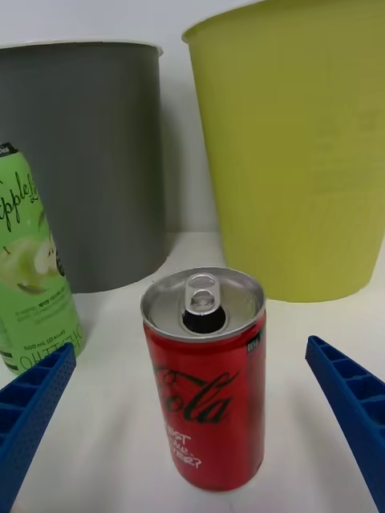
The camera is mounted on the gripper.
**Would cropping away the right half of the photo leave the gray bin at column 91, row 134 in it?**
yes

**Between the green bottle at column 36, row 305 and the image centre, which has the smaller pixel x-coordinate, the object or the centre?**
the object

